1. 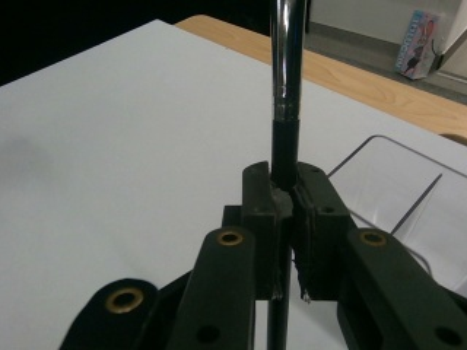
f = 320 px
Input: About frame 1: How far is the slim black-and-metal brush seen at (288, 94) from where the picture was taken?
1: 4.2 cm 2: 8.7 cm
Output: 2
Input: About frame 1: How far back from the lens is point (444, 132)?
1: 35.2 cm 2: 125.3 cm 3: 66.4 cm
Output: 1
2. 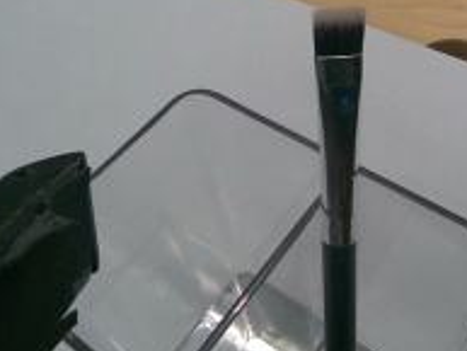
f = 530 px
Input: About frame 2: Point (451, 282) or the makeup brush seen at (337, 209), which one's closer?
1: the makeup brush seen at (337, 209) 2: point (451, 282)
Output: 1
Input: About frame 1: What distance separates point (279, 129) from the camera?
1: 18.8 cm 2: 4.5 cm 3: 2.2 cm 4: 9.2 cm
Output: 4
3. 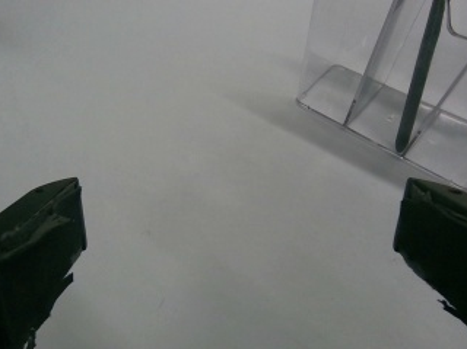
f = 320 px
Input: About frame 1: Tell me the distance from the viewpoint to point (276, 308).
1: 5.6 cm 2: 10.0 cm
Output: 2
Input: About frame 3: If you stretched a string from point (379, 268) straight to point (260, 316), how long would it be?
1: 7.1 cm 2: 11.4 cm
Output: 1
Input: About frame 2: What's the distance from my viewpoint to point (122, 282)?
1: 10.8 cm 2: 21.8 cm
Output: 2
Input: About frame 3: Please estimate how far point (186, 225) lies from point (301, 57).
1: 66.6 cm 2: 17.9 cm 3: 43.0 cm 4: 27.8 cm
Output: 2
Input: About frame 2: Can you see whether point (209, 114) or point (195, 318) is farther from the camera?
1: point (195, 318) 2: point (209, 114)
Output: 1
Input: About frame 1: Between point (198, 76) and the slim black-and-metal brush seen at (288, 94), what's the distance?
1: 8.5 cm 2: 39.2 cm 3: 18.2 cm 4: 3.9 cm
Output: 2
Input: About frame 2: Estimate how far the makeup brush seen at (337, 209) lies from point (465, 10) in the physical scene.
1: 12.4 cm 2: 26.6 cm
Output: 2
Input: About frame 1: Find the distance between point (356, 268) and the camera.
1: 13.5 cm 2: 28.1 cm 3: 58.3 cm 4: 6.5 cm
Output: 4
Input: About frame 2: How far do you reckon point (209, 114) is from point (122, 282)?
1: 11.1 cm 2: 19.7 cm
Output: 1
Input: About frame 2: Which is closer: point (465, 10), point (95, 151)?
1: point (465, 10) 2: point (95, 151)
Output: 2
